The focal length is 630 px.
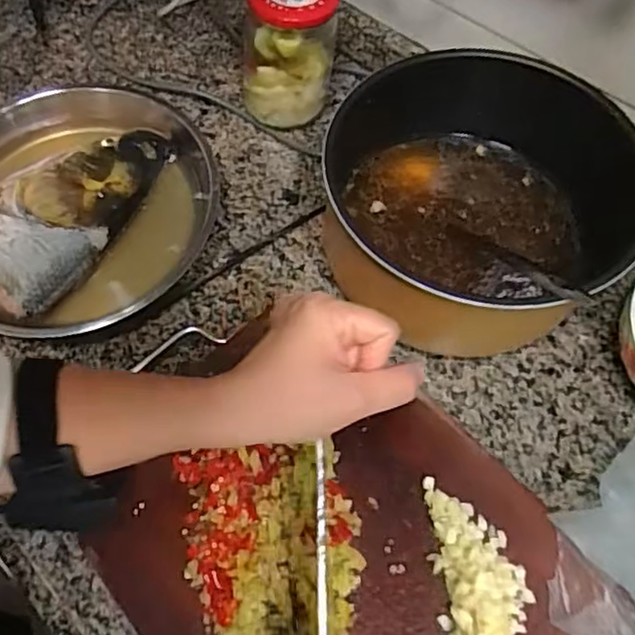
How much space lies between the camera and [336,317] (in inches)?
13.68

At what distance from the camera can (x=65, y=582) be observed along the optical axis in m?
0.457

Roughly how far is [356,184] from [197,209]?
0.155 metres

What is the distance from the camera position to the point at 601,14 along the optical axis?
0.515 m

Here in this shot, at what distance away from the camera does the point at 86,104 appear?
614 mm

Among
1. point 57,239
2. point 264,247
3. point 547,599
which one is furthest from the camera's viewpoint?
point 264,247

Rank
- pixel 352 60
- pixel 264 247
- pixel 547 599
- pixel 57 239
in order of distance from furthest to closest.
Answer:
pixel 352 60, pixel 264 247, pixel 57 239, pixel 547 599

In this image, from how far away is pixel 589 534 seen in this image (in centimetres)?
45.0

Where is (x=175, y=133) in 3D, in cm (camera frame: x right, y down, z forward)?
(-14.9, -19.0, 61.9)

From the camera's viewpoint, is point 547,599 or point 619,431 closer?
point 547,599

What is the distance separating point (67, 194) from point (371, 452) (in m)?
0.351

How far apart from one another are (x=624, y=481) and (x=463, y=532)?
0.358ft

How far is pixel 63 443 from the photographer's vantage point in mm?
312

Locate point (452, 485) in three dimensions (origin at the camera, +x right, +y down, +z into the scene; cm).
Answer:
(9.0, 11.7, 47.4)

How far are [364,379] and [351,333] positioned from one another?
0.026 m

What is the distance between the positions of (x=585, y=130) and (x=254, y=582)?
441 mm

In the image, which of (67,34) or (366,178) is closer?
(366,178)

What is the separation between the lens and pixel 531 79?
53.1 cm

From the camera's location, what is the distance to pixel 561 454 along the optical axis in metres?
0.530

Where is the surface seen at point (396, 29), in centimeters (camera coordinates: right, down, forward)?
(7.8, -30.3, 65.4)

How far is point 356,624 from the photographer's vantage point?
43.6cm

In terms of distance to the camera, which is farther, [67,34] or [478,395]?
[67,34]

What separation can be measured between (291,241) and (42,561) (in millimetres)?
340
